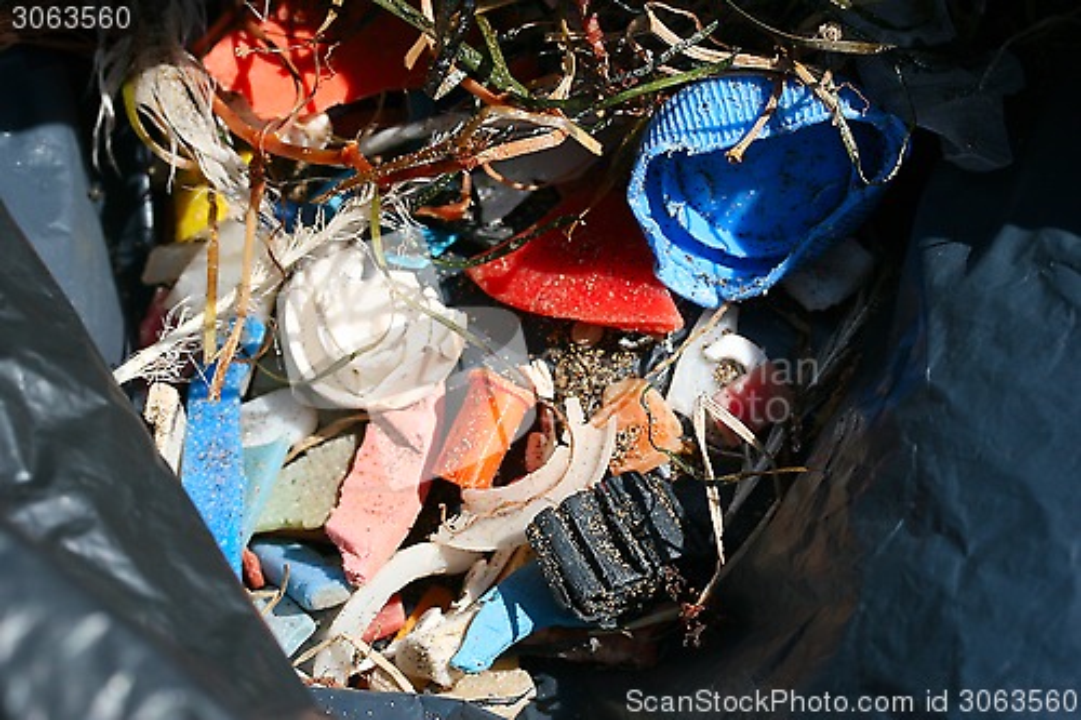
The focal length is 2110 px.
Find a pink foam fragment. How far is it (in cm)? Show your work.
Position in the image: (385, 487)
Edges: (349, 578), (437, 392)
Size in the image = √((437 − 349)² + (578 − 392)²) = 206 px
True size ≈ 2.5 cm
Distance = focal length × true size ÷ size in the image = 2110 × 2.5 ÷ 206 = 25.6 cm
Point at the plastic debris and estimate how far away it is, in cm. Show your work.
Position in the image: (749, 191)
Edges: (645, 230), (900, 122)
Size in the image = √((900 − 645)² + (230 − 122)²) = 277 px
True size ≈ 3.2 cm
Distance = focal length × true size ÷ size in the image = 2110 × 3.2 ÷ 277 = 24.4 cm
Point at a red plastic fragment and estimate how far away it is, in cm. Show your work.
Position in the image: (586, 271)
Edges: (470, 269), (666, 288)
Size in the image = √((666 − 470)² + (288 − 269)²) = 197 px
True size ≈ 2.4 cm
Distance = focal length × true size ÷ size in the image = 2110 × 2.4 ÷ 197 = 25.7 cm
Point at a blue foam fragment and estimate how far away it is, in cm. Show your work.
Position in the image: (511, 619)
Edges: (452, 664), (548, 589)
Size in the image = √((548 − 452)² + (664 − 589)²) = 122 px
True size ≈ 1.4 cm
Distance = focal length × true size ÷ size in the image = 2110 × 1.4 ÷ 122 = 24.2 cm
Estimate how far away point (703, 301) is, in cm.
24.8
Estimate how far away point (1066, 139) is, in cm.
22.6
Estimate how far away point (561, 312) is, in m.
0.252
